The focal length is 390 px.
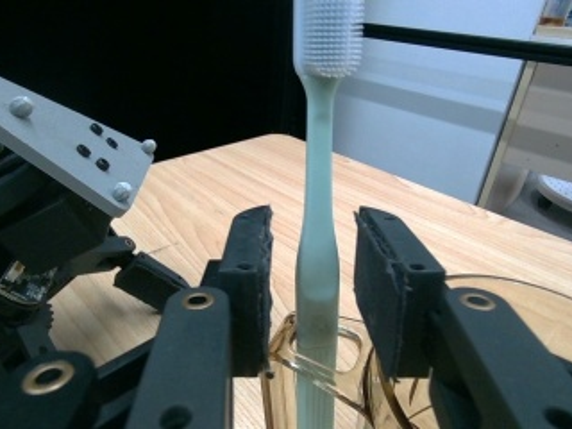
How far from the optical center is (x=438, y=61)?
136.7 centimetres

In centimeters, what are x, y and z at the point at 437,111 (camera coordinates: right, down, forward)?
(55.2, -37.6, 142.5)

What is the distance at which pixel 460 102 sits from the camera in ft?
4.46

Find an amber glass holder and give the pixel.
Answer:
(546, 313)

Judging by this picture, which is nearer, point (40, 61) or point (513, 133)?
point (40, 61)

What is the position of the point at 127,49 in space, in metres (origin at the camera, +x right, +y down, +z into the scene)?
(-0.507, -0.531, 1.231)

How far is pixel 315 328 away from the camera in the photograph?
9.7 cm

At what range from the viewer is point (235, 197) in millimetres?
381

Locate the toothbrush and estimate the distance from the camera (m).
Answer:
(315, 222), 0.096 m

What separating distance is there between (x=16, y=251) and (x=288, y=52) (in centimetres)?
141.9

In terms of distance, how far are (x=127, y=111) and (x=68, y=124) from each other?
1322 millimetres

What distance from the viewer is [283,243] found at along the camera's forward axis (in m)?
0.32

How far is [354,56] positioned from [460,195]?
151.9 cm

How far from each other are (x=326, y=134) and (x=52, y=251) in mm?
99

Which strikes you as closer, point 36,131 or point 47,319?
point 36,131

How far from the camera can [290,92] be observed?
1489 millimetres

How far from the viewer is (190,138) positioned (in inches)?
61.70

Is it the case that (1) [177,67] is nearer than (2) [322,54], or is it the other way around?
(2) [322,54]

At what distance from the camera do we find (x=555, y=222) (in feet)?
5.46
